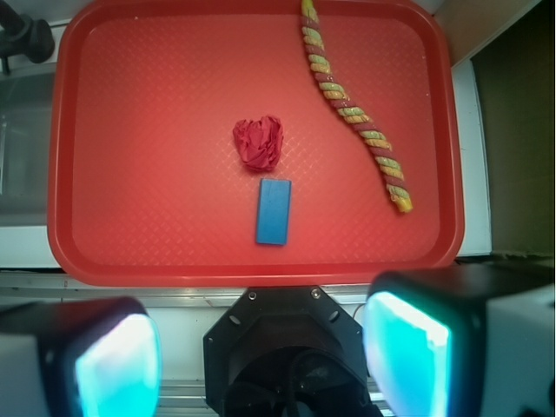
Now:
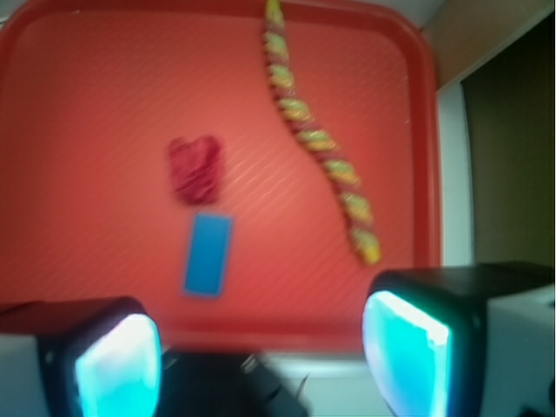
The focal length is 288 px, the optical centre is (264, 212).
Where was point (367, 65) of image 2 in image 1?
[391, 49]
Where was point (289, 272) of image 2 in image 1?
[339, 223]
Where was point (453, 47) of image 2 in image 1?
[462, 30]
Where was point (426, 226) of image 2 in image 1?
[448, 179]
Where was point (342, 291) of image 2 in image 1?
[383, 236]
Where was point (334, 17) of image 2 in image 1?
[360, 10]
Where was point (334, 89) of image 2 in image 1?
[364, 71]
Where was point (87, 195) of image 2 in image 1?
[170, 172]
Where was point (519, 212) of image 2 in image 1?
[524, 162]
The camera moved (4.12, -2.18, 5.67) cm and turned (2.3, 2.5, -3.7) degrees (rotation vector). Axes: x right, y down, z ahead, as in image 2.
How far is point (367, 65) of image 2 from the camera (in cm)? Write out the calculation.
Same point in image 1: (391, 49)
Lens distortion: too large to triangulate
Estimated depth ~ 26.0 cm
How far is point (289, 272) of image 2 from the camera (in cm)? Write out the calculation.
Same point in image 1: (339, 223)
Lens distortion: small
With the camera's turn undone = (339, 223) rotated by (-2.3, -2.5, 3.7) degrees = (325, 239)
Disparity in x = 325 - 289 = 36 px
Pixels from centre = 325 - 264 = 61 px
Depth = (focal length * move right - pixels from centre * move ahead) / disparity = (288 * 4.12 - 61 * 5.67) / 36 = (1186.56 - 345.87) / 36 = 840.69 / 36 = 23.4 cm
